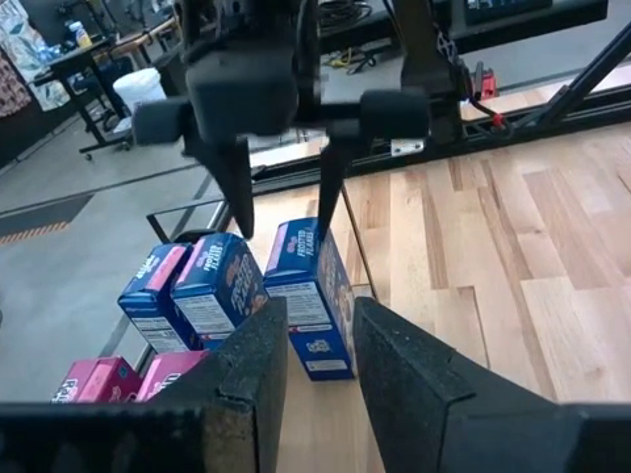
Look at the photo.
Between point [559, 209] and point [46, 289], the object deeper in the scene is point [46, 289].
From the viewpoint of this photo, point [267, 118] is 8.1 inches away.
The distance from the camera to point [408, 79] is 23.6 inches.
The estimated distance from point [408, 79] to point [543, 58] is 110.5 inches.
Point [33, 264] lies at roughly 112.3 inches from the camera.
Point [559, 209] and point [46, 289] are 111.6 inches apart.
